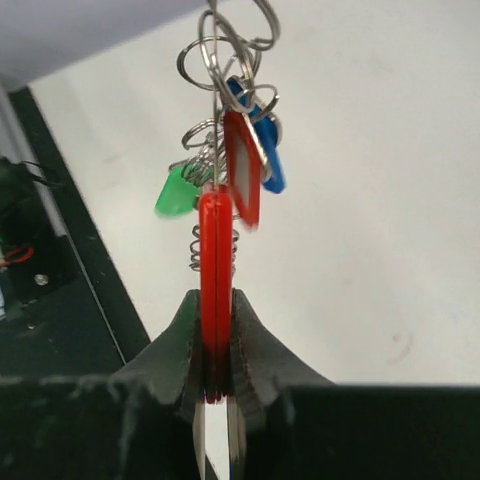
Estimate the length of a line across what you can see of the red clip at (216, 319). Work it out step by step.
Real span ≈ 4.7 cm
Edge pixels: (216, 190), (216, 401)
Apparent span = 401 − 190 = 211 px
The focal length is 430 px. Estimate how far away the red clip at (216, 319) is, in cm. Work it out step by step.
Distance from the camera = focal length × real span / apparent span = 430 × 4.7 / 211 = 9.6 cm
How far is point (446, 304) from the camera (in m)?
0.476
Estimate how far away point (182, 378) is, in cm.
7.4
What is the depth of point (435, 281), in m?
0.489
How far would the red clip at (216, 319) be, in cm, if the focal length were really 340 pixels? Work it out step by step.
Distance from the camera = focal length × real span / apparent span = 340 × 4.7 / 211 = 7.6 cm
